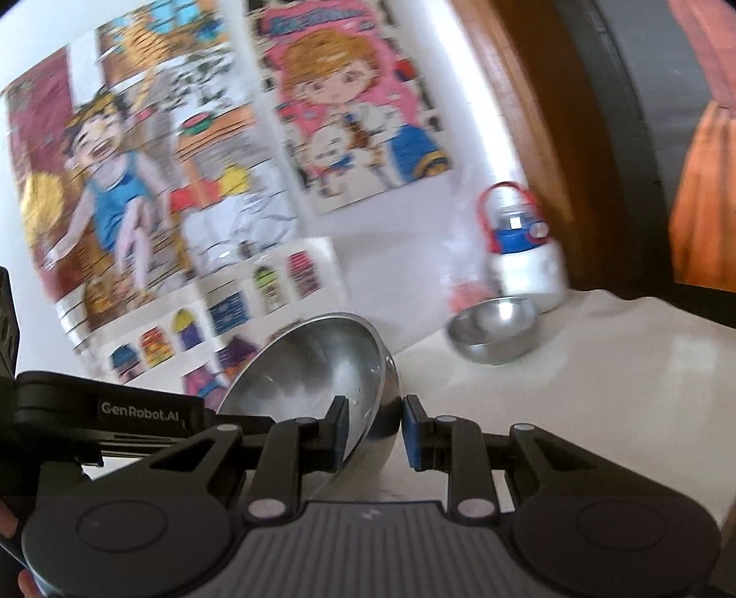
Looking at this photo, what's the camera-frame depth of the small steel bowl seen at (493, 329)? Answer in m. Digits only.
0.455

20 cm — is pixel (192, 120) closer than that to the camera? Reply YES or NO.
NO.

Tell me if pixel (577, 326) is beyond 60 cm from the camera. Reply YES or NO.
NO.

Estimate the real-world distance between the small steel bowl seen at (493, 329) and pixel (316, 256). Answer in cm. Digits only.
26.3

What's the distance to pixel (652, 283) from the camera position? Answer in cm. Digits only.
58.2

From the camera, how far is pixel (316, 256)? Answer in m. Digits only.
0.498

